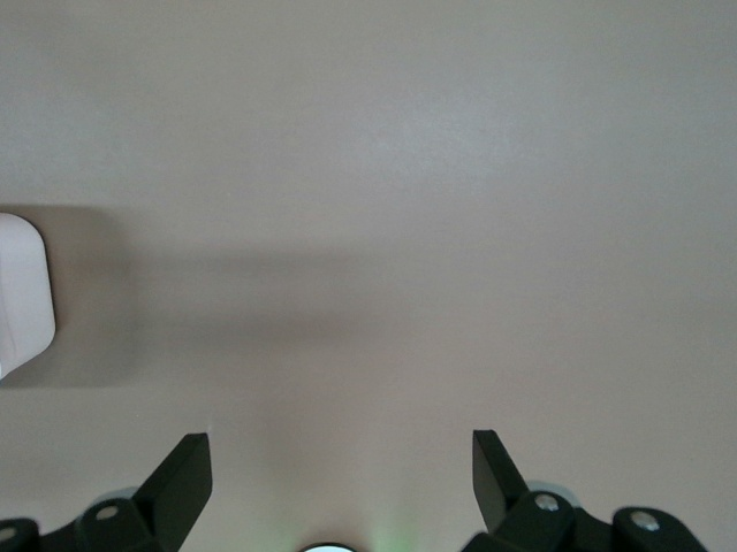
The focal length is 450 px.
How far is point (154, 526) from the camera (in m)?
0.116
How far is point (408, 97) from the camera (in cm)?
55.4
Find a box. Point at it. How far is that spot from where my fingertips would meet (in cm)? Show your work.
Where the fingertips would meet: pixel (341, 439), depth ~ 16.4 cm
Box: pixel (23, 300), depth ~ 53.1 cm
Forward = object depth - fingertip depth = 53.1 - 16.4 = 36.7 cm
Right of the fingertips ~ -40.8 cm
Down from the fingertips ~ -3.2 cm
Straight-line distance = sqrt(forward**2 + right**2 + down**2) = sqrt(36.7**2 + (-40.8)**2 + (-3.2)**2) = 55.0 cm
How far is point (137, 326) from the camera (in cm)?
61.5
